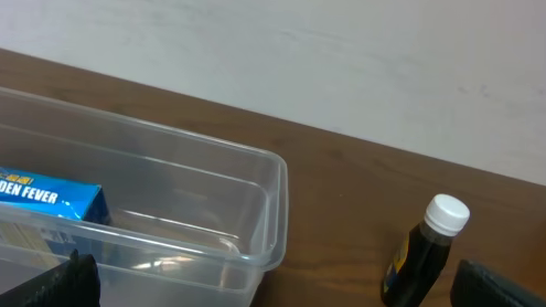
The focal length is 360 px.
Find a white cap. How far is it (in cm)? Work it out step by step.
Location: (448, 211)
Edge pixels: (435, 231), (457, 199)
Apparent span = sqrt((457 - 435)^2 + (231 - 199)^2) = 39 px
Real span ≈ 3.2 cm
Depth = focal length * real span / apparent span = 360 * 3.2 / 39 = 29.5 cm
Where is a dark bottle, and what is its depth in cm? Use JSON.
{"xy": [418, 262], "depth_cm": 29.5}
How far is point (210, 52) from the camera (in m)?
0.57
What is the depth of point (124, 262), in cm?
20.3
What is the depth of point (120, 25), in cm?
55.3
